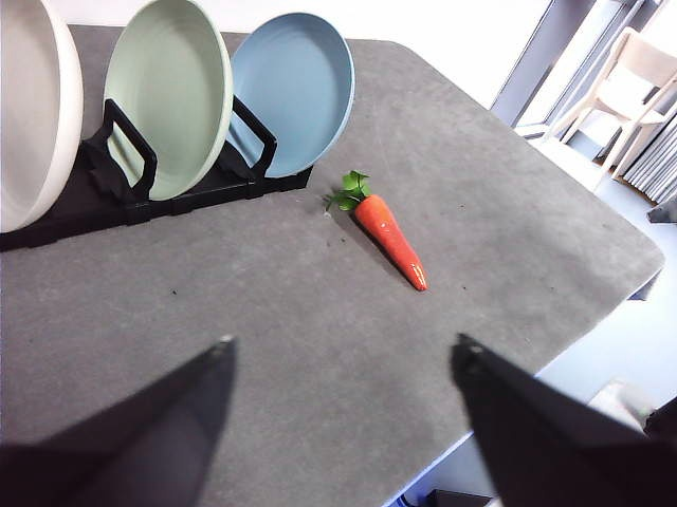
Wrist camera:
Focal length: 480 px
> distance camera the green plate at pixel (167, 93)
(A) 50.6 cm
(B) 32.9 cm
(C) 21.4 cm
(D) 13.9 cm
A
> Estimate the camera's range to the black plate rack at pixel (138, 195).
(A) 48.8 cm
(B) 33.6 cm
A
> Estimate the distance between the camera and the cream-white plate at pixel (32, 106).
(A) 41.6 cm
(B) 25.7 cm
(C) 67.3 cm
A
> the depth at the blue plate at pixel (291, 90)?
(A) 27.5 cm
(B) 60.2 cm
B
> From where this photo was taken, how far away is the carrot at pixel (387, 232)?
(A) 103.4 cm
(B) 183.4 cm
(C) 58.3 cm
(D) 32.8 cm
C
